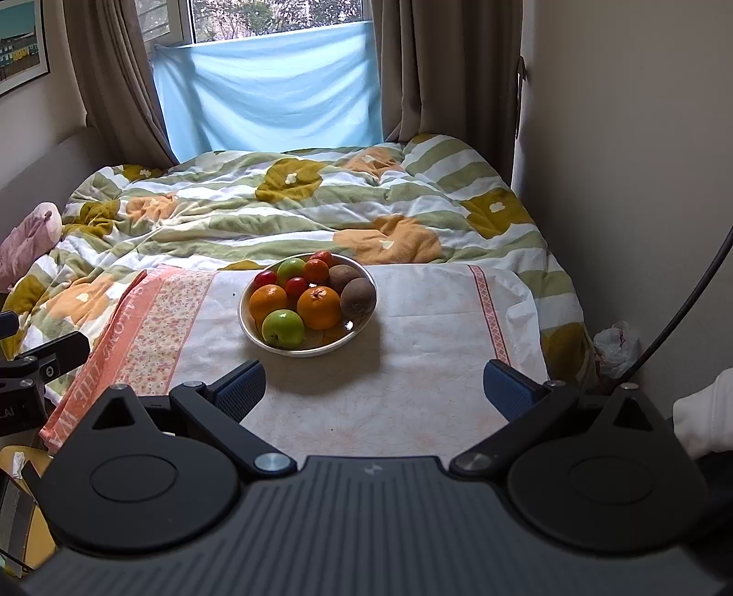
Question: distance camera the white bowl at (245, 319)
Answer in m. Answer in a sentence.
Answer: From the viewpoint of this photo, the white bowl at (245, 319) is 0.456 metres away.

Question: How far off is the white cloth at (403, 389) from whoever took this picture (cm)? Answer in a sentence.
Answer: The camera is separated from the white cloth at (403, 389) by 40.3 centimetres.

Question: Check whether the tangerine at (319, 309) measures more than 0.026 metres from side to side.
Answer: Yes.

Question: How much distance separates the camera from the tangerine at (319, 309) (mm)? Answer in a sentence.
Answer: The estimated depth of the tangerine at (319, 309) from the camera is 442 millimetres.

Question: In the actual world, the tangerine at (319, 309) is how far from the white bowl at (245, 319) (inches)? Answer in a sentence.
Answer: The tangerine at (319, 309) and the white bowl at (245, 319) are 4.4 inches apart.

